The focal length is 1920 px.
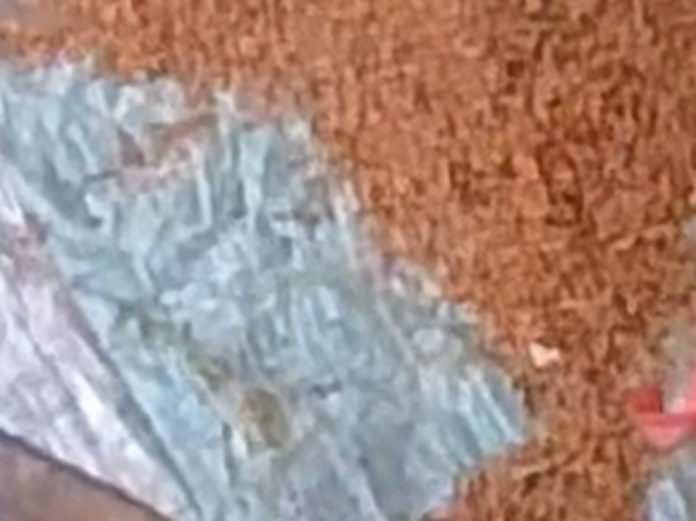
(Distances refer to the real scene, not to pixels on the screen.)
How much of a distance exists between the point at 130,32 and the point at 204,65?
0.113 ft

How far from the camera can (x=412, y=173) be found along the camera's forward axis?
80.0cm

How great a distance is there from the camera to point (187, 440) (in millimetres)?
807

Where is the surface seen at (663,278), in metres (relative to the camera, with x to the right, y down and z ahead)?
(0.131, 0.007, 0.788)

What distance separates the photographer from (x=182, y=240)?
0.822m

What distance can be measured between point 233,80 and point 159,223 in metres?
0.068

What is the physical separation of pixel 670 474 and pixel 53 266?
0.892 feet

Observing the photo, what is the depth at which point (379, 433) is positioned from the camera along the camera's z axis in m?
0.799

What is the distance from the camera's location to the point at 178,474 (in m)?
0.807

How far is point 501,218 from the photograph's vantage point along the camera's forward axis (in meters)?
0.787

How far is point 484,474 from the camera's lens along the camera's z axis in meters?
0.788

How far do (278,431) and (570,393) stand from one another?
4.78 inches

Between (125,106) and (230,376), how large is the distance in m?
0.125

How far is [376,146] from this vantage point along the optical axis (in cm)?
80.6

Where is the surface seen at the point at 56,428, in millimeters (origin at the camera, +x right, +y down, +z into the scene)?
(-120, 70, 816)

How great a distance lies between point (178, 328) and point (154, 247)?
3.6cm

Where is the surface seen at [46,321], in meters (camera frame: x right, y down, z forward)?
(-0.124, 0.026, 0.822)

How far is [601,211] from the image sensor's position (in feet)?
2.583
